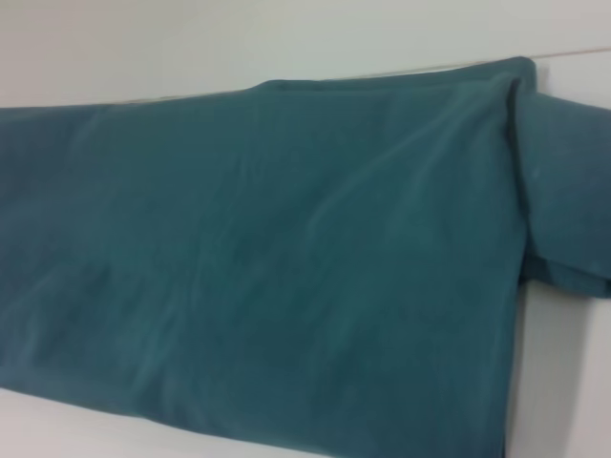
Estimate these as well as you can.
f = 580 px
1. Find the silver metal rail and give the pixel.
Silver metal rail not visible.
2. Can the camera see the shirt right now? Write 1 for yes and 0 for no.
1
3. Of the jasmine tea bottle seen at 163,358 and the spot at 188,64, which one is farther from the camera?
Not found.
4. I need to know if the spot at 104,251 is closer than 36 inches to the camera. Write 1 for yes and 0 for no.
1
